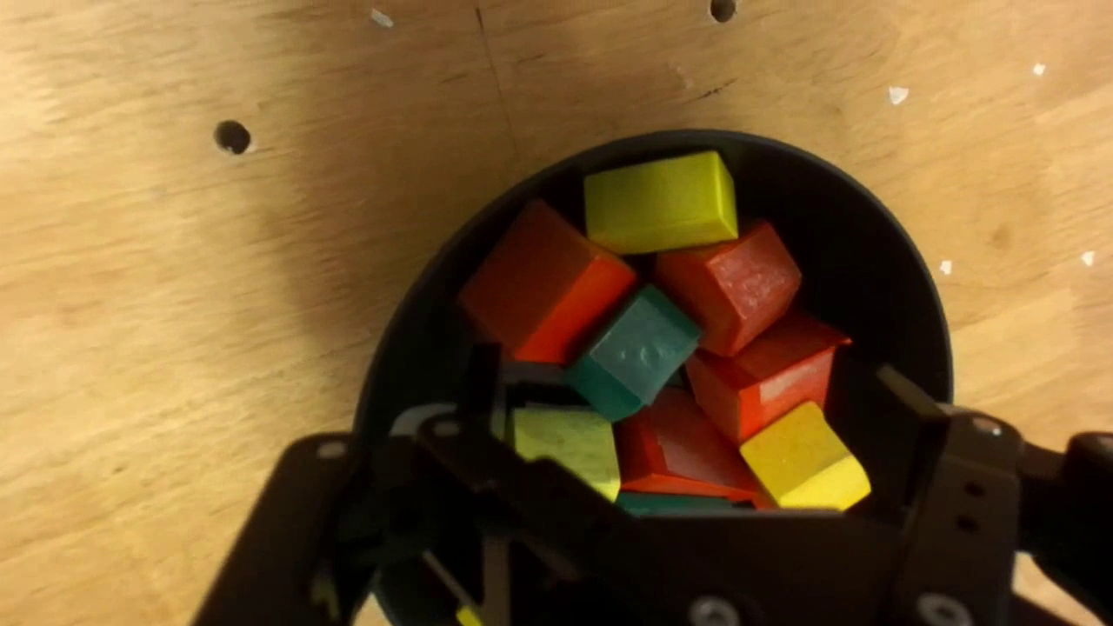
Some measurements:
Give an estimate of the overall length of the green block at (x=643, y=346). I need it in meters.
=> 0.04 m
